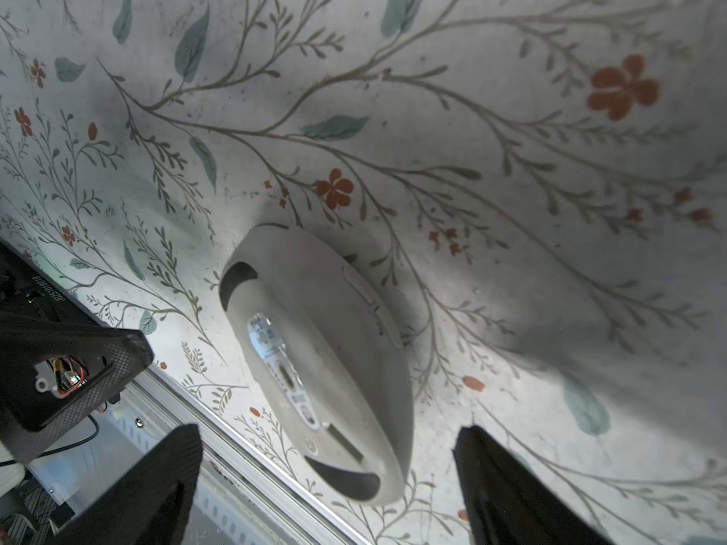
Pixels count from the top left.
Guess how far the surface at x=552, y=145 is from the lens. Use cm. 9.7 centimeters
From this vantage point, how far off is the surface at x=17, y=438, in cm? 11.7 centimeters
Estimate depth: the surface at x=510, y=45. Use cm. 9.2 centimeters
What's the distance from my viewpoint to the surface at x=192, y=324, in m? 0.190 meters
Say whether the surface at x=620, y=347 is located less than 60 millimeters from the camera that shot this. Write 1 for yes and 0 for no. 0
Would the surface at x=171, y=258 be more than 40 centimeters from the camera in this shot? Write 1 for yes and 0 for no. 0
